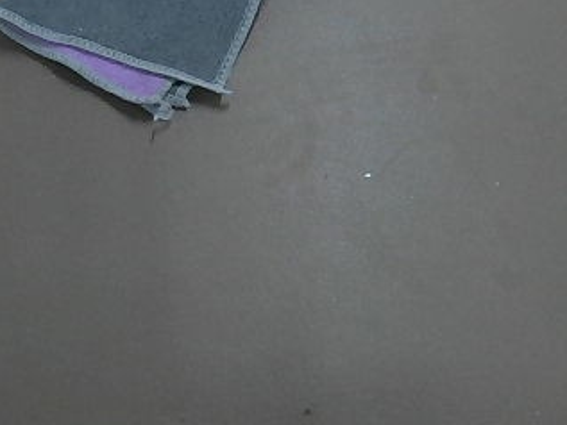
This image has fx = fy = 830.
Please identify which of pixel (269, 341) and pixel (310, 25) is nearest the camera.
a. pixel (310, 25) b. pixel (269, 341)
b. pixel (269, 341)
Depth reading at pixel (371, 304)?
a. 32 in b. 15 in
b. 15 in
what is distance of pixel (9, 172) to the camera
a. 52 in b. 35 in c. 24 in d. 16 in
d. 16 in
